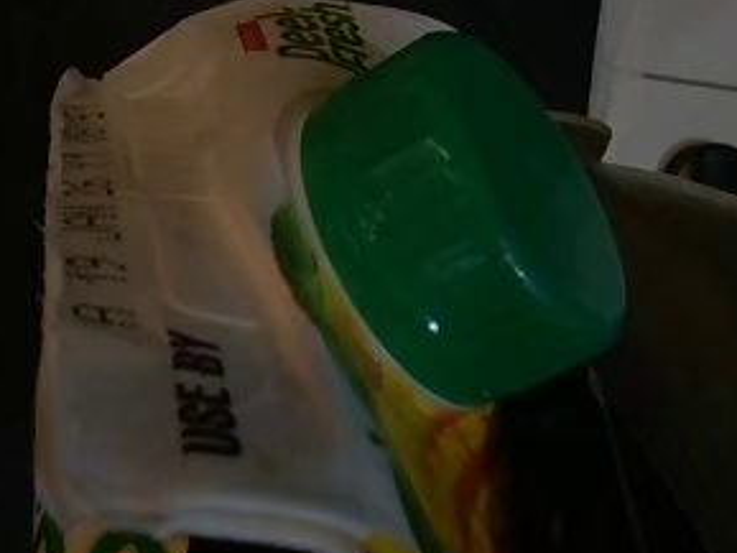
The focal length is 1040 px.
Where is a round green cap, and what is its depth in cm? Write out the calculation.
Position in the image: (455, 212)
Endpoints: (374, 69), (551, 379)
Span in pixels = sqrt((551 - 374)^2 + (379 - 69)^2) = 357 px
Real span: about 2.6 cm
Depth = focal length * real span / span in pixels = 1040 * 2.6 / 357 = 7.6 cm
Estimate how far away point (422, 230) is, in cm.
7.0
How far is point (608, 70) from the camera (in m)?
0.557
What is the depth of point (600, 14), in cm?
52.3
